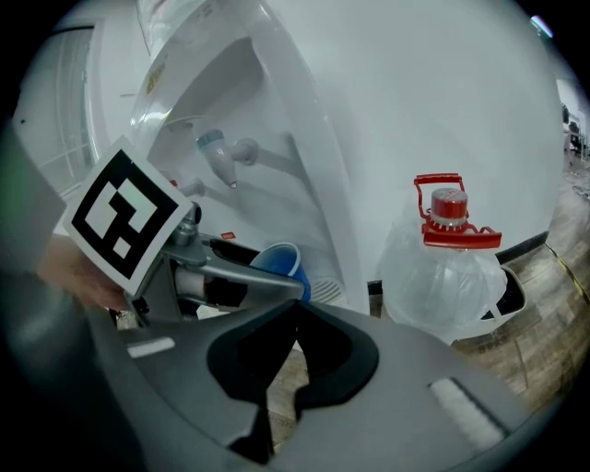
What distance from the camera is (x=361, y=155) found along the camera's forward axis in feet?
0.988

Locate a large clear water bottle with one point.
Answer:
[447,268]

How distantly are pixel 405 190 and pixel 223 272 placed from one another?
1.415ft

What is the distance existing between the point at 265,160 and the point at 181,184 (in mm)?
163

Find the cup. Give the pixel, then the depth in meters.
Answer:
(281,263), 0.185 meters

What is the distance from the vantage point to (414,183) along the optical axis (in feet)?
0.811

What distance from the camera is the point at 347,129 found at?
27.7 centimetres

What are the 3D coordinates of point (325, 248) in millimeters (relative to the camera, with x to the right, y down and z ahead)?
(37, 19, 175)

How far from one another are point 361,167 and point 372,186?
0.060 metres

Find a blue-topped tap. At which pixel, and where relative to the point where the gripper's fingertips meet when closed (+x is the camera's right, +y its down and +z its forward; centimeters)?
(217, 152), offset (-5.8, -11.9, -1.1)

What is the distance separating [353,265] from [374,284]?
49.5 cm

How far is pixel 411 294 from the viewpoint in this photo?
22.4cm

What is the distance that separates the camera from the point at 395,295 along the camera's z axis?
0.879 ft

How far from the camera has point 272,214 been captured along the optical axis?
17.3 centimetres

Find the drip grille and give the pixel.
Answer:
(323,290)

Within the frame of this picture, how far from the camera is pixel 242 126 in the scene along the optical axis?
0.390ft

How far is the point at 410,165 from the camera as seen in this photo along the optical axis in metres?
0.274

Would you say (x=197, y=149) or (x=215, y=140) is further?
(x=197, y=149)

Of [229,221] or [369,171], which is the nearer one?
[229,221]

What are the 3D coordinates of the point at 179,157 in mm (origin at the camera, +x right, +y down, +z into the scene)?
(-176, -115, 157)
